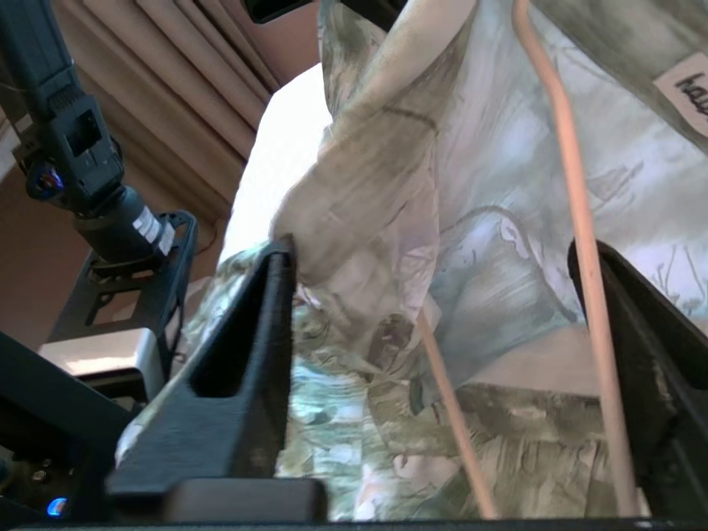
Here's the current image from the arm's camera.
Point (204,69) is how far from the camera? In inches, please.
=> 52.8
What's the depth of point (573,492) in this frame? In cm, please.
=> 23.9
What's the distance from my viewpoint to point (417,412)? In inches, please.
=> 12.5
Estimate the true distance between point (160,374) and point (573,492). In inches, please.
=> 17.8
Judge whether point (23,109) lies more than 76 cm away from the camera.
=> Nope.
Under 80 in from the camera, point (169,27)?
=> Yep.
